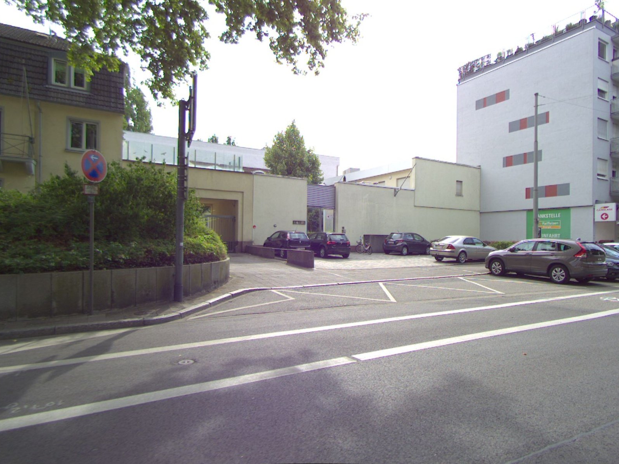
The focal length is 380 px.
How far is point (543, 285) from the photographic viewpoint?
40.8 ft

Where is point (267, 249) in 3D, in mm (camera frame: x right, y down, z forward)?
(-2288, 903, 20851)

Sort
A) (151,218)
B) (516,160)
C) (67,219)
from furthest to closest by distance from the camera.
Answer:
(516,160)
(151,218)
(67,219)

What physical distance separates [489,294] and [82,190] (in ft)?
34.9

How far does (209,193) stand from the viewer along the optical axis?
2344 cm

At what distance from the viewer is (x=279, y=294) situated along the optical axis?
398 inches

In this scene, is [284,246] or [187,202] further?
[284,246]

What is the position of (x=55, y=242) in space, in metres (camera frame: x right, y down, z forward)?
(-5.25, 0.20, 8.03)

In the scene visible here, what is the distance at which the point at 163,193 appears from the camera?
10.8 meters

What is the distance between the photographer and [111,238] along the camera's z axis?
835 centimetres

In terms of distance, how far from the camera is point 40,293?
7.06 metres

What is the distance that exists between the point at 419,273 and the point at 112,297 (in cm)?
1110

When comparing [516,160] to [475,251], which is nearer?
[475,251]

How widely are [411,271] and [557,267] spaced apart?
17.4 feet

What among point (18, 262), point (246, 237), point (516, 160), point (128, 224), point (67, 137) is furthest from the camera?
point (516, 160)

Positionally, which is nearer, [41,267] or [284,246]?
[41,267]

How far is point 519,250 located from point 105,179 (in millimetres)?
14872

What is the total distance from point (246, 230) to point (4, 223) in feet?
54.6

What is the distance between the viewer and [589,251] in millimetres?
13503

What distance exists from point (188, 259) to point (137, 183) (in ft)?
8.02

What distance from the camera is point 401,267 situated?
16603 mm

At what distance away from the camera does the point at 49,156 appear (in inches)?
751

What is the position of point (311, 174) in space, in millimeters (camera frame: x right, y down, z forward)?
(250, -5631, 38971)
